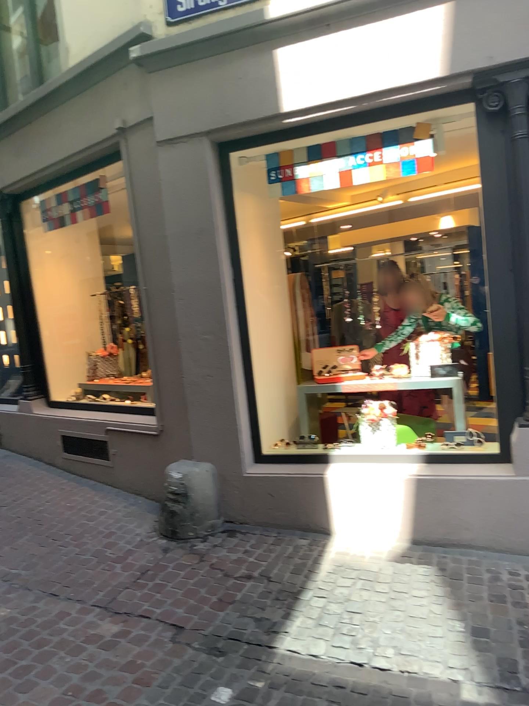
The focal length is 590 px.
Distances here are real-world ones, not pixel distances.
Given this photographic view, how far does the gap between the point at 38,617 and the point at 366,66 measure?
140 inches

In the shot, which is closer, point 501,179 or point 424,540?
point 501,179

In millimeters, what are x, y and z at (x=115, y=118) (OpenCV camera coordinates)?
(-1075, -1666, 4211)

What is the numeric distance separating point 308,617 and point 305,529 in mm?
1000

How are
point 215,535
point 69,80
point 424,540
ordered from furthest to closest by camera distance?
point 69,80, point 215,535, point 424,540

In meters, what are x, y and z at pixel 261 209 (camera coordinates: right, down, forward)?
(-0.03, -1.08, 4.47)

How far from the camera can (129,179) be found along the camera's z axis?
13.7 feet

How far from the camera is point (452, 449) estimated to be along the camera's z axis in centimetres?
374

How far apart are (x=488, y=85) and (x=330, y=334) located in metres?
2.16

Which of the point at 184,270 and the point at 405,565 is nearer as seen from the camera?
the point at 405,565

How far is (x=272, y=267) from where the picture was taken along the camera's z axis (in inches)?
179

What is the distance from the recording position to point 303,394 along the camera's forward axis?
472 centimetres

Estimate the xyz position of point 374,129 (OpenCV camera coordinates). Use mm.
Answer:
(673, -1363, 3619)

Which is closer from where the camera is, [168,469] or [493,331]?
[493,331]

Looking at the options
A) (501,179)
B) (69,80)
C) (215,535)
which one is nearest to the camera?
(501,179)

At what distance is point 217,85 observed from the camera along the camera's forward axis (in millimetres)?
3748

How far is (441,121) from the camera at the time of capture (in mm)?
3490

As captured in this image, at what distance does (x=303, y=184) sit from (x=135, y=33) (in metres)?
1.50

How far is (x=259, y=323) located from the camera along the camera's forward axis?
14.2 feet

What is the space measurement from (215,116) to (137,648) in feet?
10.1

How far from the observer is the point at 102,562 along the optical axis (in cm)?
363

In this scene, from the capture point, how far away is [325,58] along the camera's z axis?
350 cm

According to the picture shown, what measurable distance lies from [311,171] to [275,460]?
193 cm
